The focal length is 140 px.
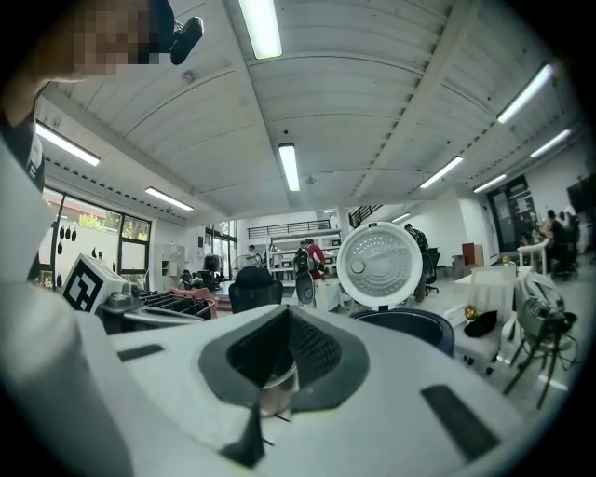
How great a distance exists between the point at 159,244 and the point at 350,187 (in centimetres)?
545.4

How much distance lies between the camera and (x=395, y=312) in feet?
1.04

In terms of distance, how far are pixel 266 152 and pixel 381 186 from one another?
10.199ft

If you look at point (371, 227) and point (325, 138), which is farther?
point (325, 138)

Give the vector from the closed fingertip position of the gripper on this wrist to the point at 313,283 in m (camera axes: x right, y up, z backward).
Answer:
(0.345, -0.595, -1.836)

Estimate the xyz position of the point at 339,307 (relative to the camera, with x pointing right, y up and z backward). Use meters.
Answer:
(1.061, -1.482, -2.730)

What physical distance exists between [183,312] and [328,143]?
8.839ft

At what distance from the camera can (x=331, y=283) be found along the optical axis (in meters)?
2.71

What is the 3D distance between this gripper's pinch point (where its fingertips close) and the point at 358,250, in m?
0.40

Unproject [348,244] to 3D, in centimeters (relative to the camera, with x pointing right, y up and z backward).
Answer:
(19.5, -2.0, -44.2)

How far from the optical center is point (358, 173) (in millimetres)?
2745

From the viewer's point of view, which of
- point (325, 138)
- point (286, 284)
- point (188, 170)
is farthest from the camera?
point (286, 284)

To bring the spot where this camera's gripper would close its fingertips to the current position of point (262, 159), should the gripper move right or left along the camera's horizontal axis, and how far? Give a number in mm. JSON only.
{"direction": "left", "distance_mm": 453}

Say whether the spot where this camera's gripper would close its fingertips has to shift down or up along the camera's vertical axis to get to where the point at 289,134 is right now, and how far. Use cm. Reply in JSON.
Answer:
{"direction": "up", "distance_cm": 151.6}

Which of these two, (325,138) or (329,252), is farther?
(329,252)

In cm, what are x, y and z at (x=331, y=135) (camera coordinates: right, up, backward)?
(61.0, 151.6, -175.7)

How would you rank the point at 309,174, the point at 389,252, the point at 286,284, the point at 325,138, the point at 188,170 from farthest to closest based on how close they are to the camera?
the point at 286,284 → the point at 309,174 → the point at 188,170 → the point at 325,138 → the point at 389,252

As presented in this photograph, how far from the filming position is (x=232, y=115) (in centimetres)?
127.8

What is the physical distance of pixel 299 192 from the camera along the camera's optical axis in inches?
135.47

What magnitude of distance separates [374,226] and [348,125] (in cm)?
198.8

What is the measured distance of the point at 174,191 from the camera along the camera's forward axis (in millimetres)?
2579

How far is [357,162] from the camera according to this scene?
2.37 meters

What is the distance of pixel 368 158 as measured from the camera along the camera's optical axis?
225.1 cm

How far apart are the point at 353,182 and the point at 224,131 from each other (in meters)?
2.87

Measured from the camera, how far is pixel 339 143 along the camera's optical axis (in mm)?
1923

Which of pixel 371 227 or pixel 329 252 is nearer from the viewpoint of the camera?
pixel 371 227

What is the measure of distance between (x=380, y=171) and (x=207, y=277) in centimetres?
622.8
